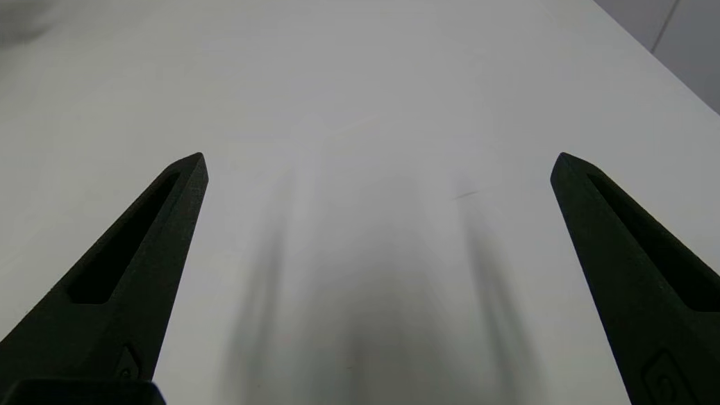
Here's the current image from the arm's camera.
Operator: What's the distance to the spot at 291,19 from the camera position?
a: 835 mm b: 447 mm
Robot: b
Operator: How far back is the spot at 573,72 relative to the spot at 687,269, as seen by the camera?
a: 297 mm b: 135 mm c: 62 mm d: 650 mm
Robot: a
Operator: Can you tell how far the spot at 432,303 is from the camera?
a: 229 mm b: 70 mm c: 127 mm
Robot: a
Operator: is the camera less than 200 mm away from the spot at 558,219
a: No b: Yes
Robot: a
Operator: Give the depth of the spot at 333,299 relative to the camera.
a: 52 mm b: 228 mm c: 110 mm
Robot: b
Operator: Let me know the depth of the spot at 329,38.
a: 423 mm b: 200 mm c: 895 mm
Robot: a
